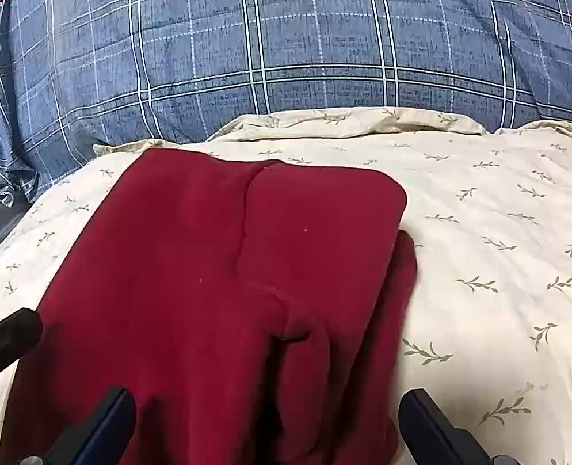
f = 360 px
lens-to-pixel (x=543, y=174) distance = 28 cm
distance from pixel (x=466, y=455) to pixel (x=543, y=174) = 33 cm
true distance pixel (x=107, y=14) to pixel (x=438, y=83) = 46 cm
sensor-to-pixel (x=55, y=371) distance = 13 cm
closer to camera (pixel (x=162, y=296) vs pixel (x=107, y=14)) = pixel (x=162, y=296)
